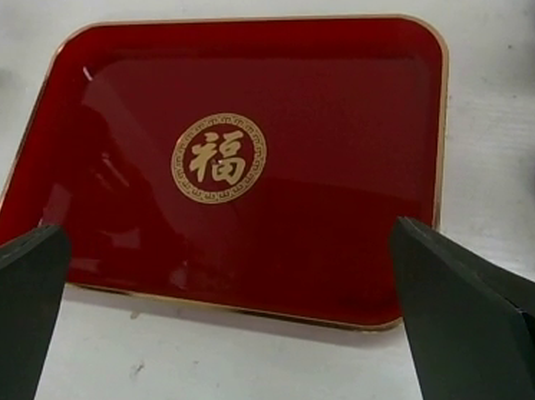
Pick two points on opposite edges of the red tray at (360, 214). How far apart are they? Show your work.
Real span ≈ 16.2 cm
Edge pixels: (202, 301), (246, 21)
Span in the image = √((246 - 202)² + (301 - 21)²) = 283 px
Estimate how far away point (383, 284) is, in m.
0.262
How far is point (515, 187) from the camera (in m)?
0.268
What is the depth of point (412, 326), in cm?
13.0
